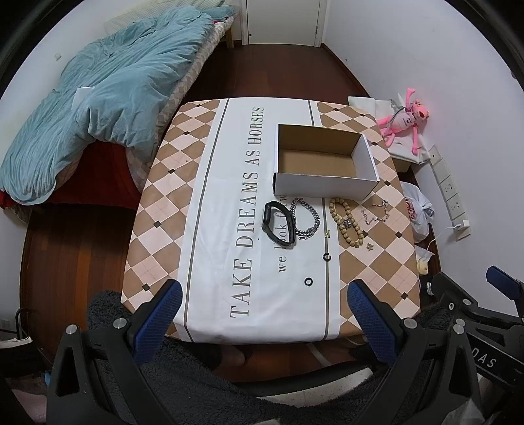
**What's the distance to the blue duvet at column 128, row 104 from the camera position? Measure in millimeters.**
344 millimeters

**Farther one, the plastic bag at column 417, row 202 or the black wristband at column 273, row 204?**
The plastic bag

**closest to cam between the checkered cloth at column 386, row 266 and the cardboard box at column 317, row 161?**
The checkered cloth

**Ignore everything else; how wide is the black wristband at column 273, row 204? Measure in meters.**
0.054 meters

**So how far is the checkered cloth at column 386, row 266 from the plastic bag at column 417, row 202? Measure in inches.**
22.9 inches

